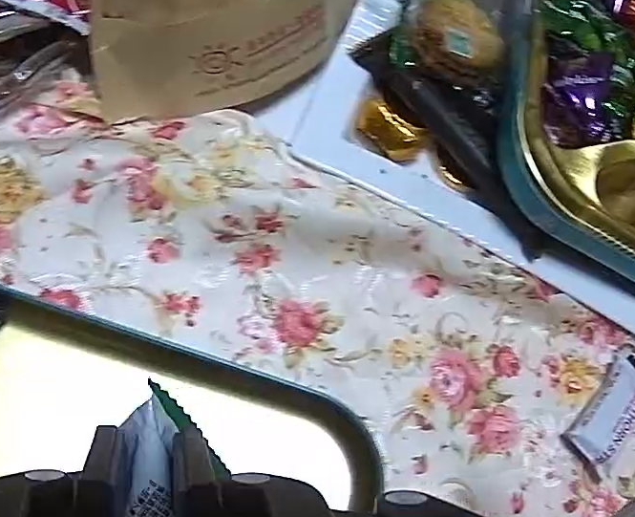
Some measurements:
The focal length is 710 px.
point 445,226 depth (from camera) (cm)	33.2
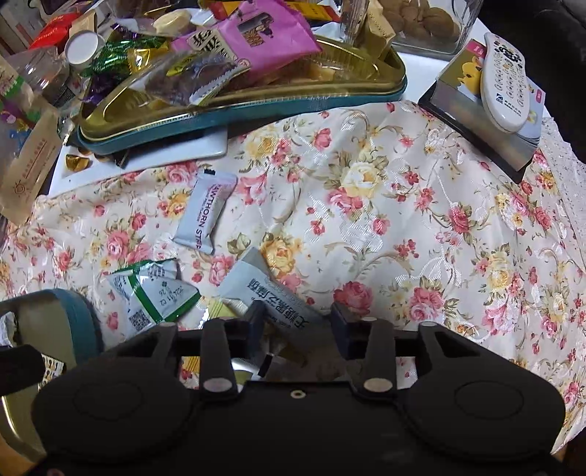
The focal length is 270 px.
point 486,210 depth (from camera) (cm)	18.5
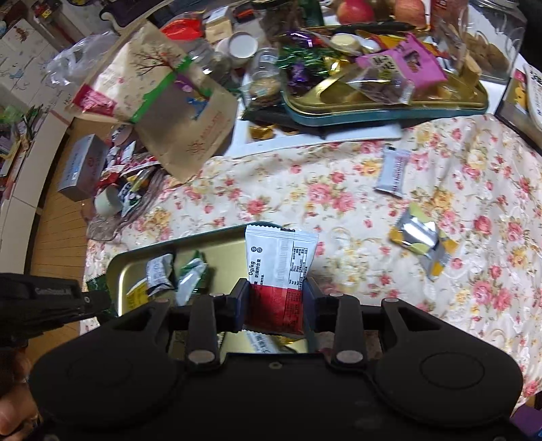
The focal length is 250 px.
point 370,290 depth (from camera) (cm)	23.7
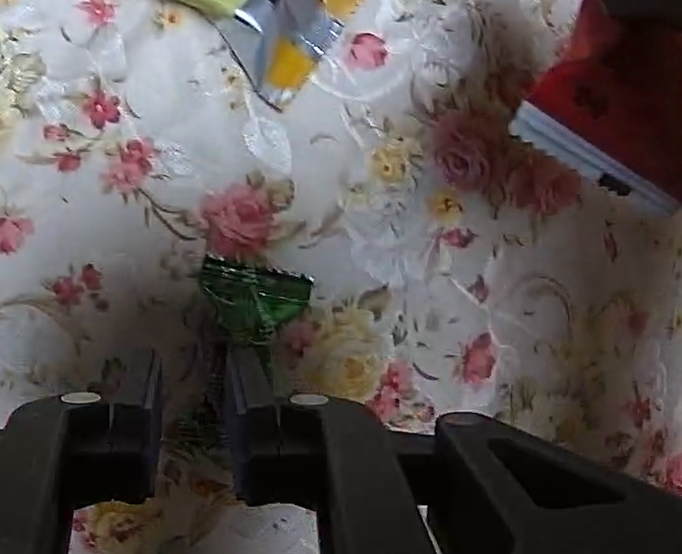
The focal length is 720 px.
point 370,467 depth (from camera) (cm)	8.8
